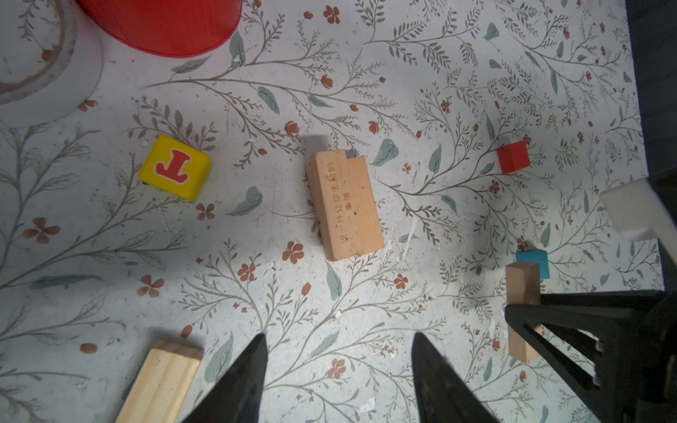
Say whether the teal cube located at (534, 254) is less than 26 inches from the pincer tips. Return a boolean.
true
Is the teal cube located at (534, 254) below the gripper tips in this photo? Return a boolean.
False.
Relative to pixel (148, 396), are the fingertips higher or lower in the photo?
The fingertips are higher in the photo.
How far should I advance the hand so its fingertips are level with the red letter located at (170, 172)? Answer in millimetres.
That'd be 80 millimetres.
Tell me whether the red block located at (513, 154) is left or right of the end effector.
Right!
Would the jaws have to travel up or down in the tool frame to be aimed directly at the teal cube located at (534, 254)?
The gripper should go down.
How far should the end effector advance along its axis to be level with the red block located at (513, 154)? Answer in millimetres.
Still 209 millimetres.
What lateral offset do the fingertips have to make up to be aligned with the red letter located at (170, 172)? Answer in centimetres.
Best guess: 10.1 centimetres to the left.
